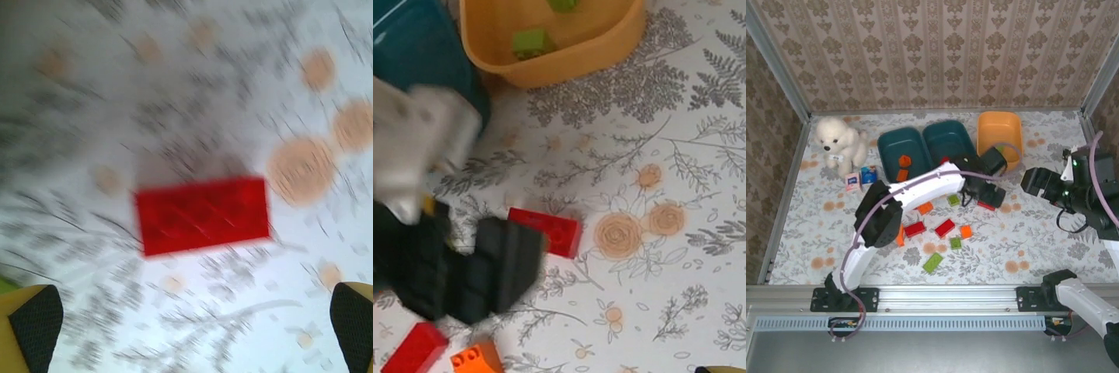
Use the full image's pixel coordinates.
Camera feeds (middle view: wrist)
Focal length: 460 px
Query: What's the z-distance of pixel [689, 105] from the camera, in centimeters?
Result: Close to 40.4 cm.
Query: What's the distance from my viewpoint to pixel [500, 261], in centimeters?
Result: Pixel [500, 261] sits about 26.0 cm away.
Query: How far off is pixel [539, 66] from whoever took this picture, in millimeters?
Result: Close to 394 mm.
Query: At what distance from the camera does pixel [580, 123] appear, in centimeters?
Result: Looks like 43.1 cm.
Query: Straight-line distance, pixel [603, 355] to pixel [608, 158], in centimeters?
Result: approx 16.7 cm
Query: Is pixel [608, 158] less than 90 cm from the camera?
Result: yes
